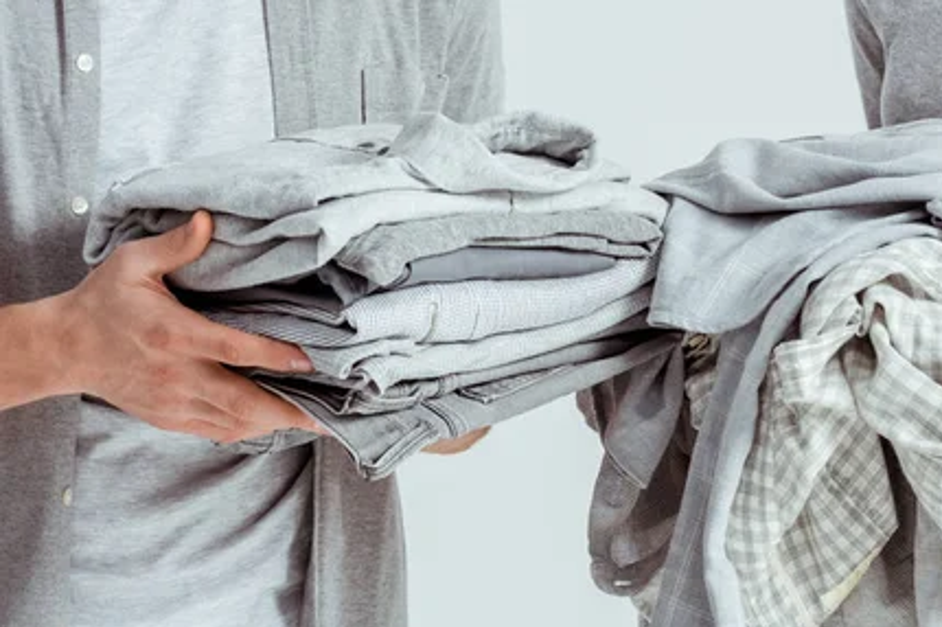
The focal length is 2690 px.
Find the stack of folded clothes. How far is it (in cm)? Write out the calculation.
Pixel: (415, 270)
Endpoints: (90, 240), (651, 292)
Apparent size = √((651 − 90)² + (292 − 240)²) = 563 px
Actual size ≈ 35.6 cm
Distance from the camera = focal length × actual size / apparent size = 2690 × 35.6 / 563 = 170.1 cm
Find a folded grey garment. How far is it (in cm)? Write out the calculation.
Pixel: (364, 194)
Endpoints: (88, 224), (662, 198)
Apparent size = √((662 − 88)² + (224 − 198)²) = 575 px
Actual size ≈ 36.1 cm
Distance from the camera = focal length × actual size / apparent size = 2690 × 36.1 / 575 = 168.9 cm
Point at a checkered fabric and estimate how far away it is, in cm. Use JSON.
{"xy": [912, 402], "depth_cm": 165.8}
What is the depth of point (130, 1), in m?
1.994
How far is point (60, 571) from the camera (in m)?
1.955
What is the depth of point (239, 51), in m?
2.027
